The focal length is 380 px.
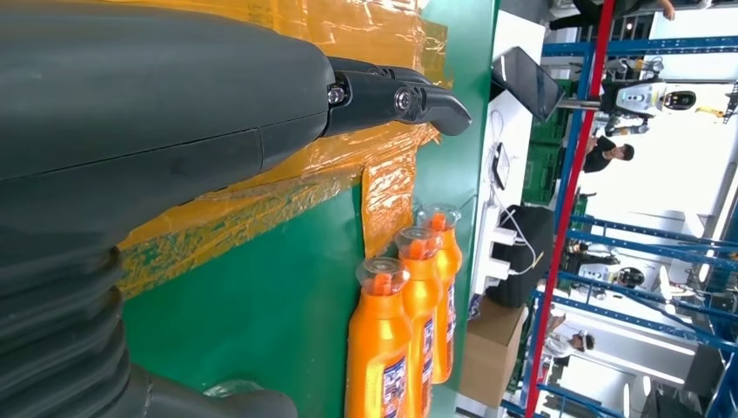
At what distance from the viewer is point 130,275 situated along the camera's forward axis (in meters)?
0.229

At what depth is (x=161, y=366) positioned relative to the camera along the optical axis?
25.7 centimetres

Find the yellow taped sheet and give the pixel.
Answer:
[262,200]
